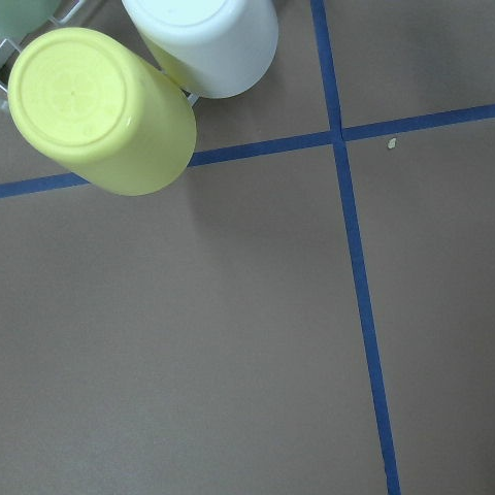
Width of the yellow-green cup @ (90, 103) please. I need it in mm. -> Roughly 58 mm.
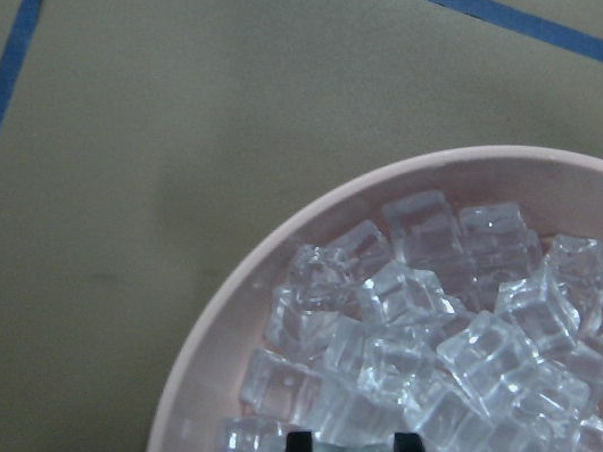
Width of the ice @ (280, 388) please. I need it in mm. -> Roughly 28 mm.
